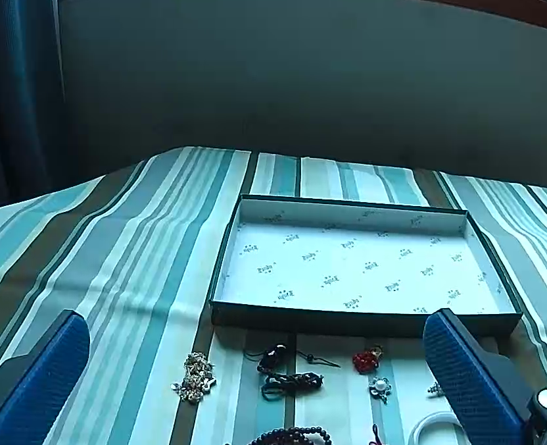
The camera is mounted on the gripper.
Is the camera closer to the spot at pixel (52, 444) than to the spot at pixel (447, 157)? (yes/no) yes
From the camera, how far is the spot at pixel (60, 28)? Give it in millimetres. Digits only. 856
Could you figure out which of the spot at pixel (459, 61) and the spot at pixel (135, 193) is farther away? spot at pixel (459, 61)
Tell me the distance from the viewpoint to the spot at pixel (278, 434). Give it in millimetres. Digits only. 288
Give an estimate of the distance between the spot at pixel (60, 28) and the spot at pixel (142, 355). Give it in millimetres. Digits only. 906
